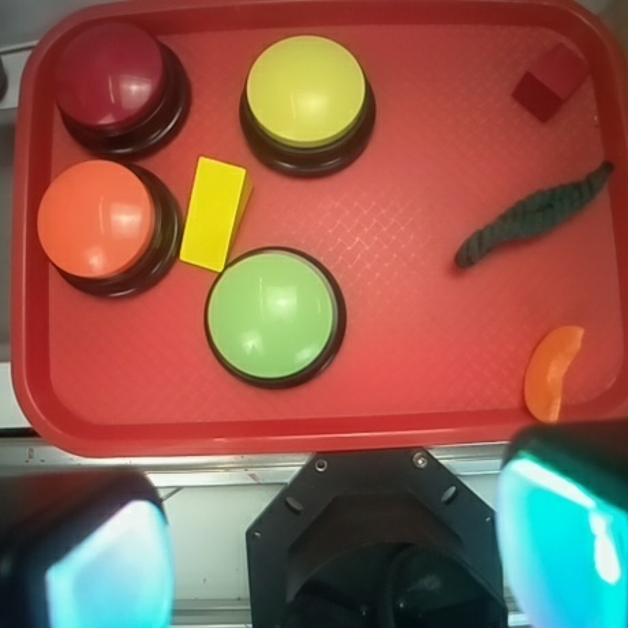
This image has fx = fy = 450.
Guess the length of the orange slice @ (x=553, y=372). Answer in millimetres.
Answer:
61 millimetres.
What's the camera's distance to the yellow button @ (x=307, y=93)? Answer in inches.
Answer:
10.9 inches.
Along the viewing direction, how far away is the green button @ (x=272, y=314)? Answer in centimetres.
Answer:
25.8 centimetres.
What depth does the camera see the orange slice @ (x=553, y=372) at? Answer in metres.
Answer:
0.284 metres.
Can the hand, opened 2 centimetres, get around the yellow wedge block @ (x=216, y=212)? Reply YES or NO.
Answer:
NO.
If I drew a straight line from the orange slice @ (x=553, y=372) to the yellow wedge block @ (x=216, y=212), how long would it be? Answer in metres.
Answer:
0.238 metres.
